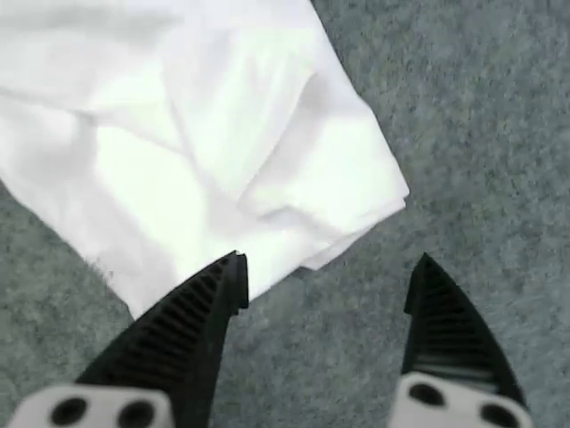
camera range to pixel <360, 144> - 198 millimeters
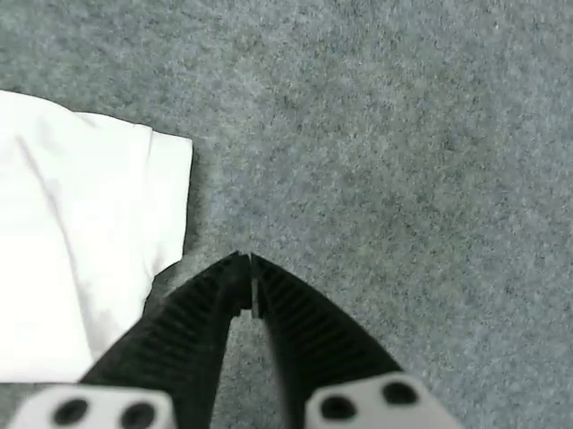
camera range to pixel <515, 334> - 276 millimeters
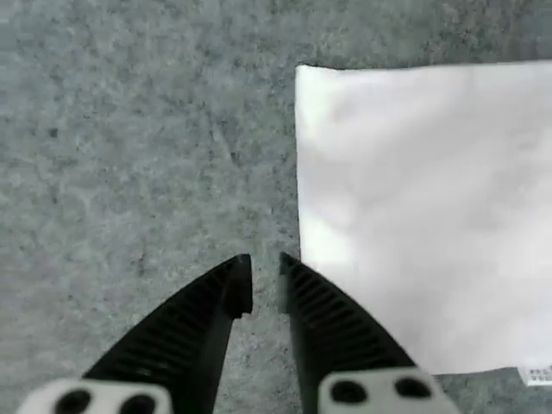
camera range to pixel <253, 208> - 182 millimeters
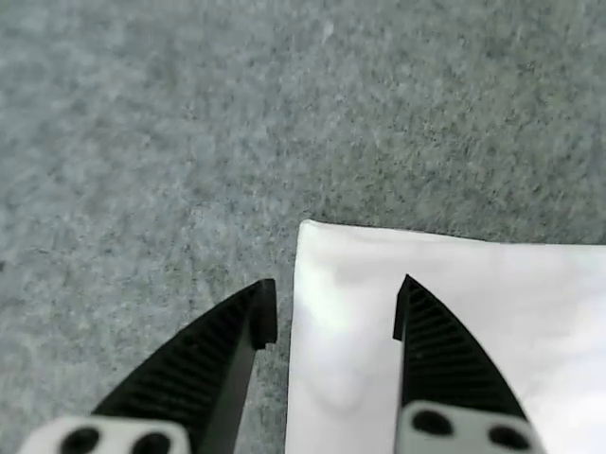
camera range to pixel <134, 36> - 140 millimeters
